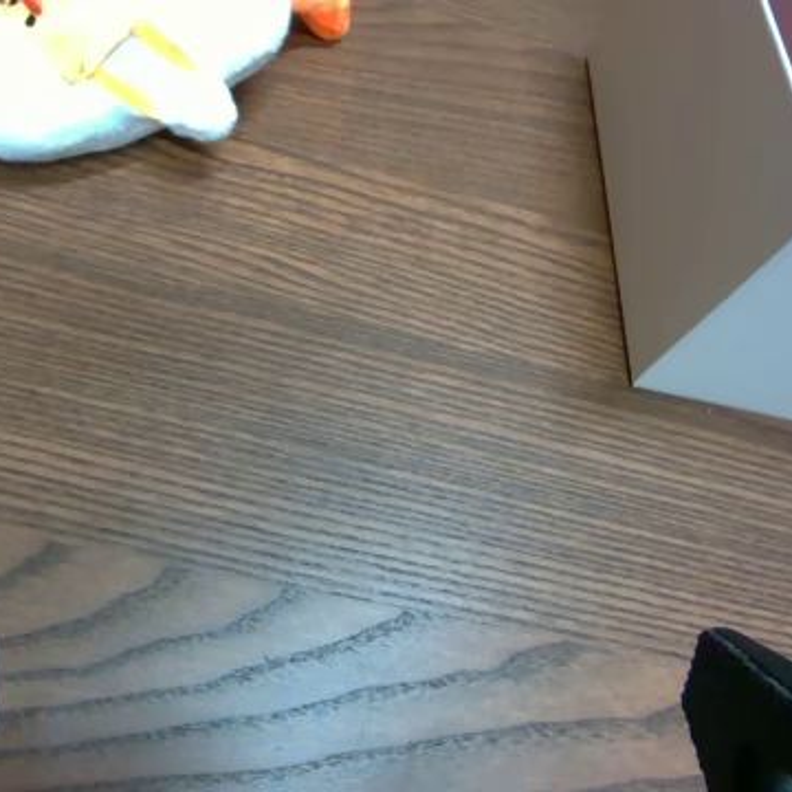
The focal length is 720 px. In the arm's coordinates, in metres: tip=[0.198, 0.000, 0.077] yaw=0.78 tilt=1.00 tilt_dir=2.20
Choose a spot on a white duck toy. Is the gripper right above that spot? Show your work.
White duck toy: pixel (45, 78)
Spot straight below the gripper: (256, 719)
Error right in the image ≈ -0.079 m
Error up in the image ≈ 0.171 m
Image right, in the arm's axes = (cos(yaw), sin(yaw)) = (cos(0.78), sin(0.78)) = (0.711, 0.703)
Image up, in the arm's axes = (-sin(yaw), cos(yaw)) = (-0.703, 0.711)
Move = error right * image right + error up * image up = -0.079 * (0.711, 0.703) + 0.171 * (-0.703, 0.711) = (-0.176, 0.066) m
New position = tip + move = (0.198, 0.000) + (-0.176, 0.066) = (0.022, 0.066) m
Distance to move = sqrt((-0.176)^2 + 0.066^2) = 0.188 m
Lined up (within 0.02 m)? 0.188 >= 0.02, so no
